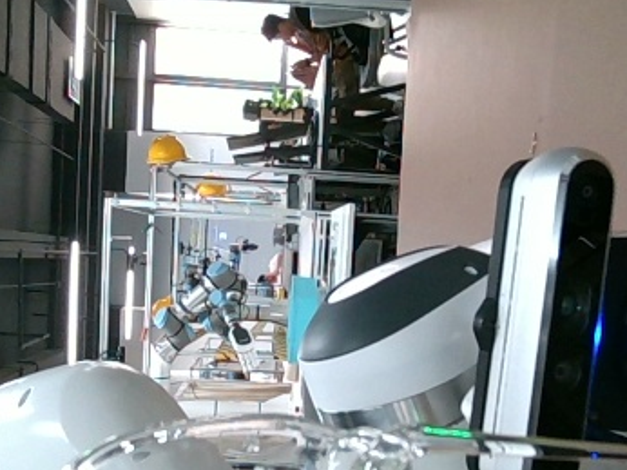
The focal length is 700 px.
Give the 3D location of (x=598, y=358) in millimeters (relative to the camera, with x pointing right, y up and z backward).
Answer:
(76, -33, -182)

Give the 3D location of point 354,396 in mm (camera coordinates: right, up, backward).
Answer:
(16, -62, -265)

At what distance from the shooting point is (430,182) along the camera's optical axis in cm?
122.3

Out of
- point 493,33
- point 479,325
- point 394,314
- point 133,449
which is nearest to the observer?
point 133,449

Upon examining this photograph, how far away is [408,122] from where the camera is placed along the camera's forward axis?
56.74 inches

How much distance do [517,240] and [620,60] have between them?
1.528 feet

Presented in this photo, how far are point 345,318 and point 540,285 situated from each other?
0.116 meters

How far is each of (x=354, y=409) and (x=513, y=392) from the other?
0.097m

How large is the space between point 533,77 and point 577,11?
105mm

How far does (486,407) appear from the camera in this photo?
18.8 cm

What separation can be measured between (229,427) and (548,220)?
93 millimetres

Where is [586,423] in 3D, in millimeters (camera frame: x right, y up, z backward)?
(73, -50, -181)

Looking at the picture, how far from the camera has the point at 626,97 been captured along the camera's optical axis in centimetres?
56.7

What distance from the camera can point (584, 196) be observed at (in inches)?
6.61

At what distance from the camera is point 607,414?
0.192 m

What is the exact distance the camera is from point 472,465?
0.762 feet

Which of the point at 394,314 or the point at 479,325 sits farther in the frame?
the point at 394,314

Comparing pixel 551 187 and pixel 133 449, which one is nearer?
pixel 133 449

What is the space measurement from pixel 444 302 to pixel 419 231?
1.027 metres

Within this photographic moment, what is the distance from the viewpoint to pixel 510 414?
0.180 meters

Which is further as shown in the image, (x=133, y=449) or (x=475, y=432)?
(x=475, y=432)

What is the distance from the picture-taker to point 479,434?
176mm

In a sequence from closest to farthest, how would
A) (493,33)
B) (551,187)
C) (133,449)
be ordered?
(133,449), (551,187), (493,33)
